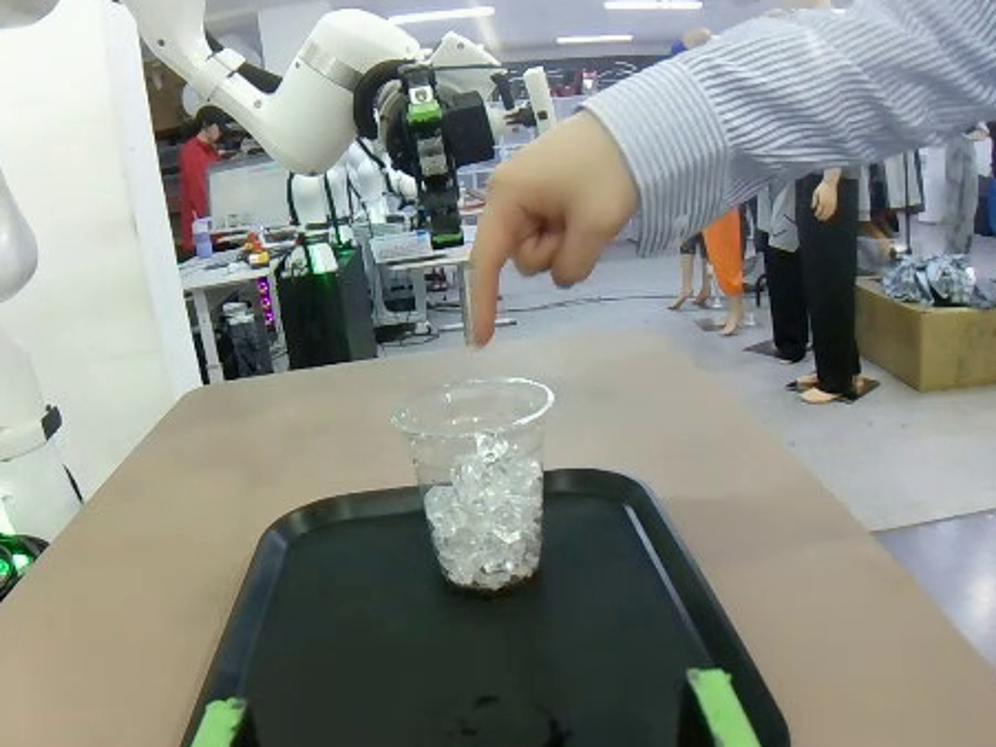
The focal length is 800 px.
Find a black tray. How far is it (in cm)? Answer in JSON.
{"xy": [453, 734], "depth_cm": 33.4}
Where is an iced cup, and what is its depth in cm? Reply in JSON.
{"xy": [473, 432], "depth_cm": 40.6}
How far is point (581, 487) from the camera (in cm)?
53.0
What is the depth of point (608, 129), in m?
0.387
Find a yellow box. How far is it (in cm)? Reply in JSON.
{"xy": [928, 348], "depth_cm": 278.2}
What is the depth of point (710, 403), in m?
0.655
